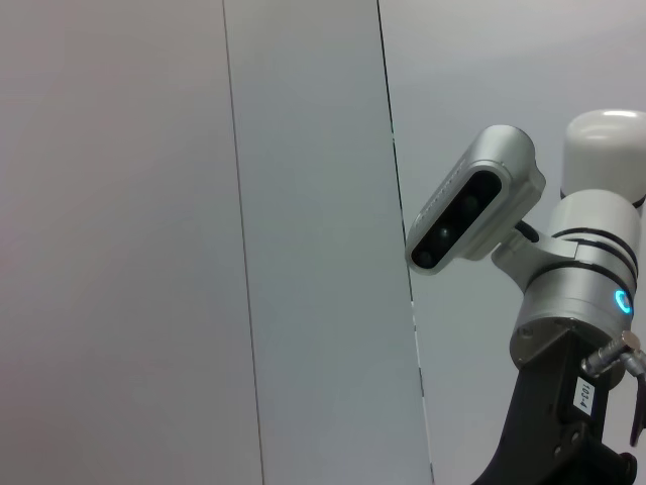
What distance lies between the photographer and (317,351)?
2.588 feet

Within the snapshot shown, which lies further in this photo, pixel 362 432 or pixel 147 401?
pixel 362 432

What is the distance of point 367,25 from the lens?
1002 millimetres

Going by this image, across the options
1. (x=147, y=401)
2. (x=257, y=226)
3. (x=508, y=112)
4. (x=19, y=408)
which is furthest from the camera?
(x=508, y=112)

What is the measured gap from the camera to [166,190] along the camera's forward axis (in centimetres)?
62.0

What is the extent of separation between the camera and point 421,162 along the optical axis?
980 mm

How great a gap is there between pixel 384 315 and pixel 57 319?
0.533 meters

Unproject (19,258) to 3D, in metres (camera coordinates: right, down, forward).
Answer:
(-0.234, 0.010, 0.489)

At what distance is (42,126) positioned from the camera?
52.0 centimetres

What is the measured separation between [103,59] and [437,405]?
2.302ft

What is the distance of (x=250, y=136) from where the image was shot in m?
0.735

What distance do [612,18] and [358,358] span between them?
579mm

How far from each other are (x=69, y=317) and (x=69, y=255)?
0.173ft

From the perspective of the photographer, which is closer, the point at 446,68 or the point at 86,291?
the point at 86,291

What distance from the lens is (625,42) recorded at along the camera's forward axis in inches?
32.87

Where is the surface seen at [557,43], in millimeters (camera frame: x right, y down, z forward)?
(340, -283, 875)

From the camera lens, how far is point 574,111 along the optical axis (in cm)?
86.5

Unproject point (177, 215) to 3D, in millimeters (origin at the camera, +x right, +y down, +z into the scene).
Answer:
(-142, -30, 627)

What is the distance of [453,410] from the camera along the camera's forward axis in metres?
0.962

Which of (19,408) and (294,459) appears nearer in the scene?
(19,408)

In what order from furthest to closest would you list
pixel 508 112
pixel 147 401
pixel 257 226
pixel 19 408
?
pixel 508 112 → pixel 257 226 → pixel 147 401 → pixel 19 408

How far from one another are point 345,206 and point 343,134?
0.356ft

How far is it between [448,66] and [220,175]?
1.498 ft
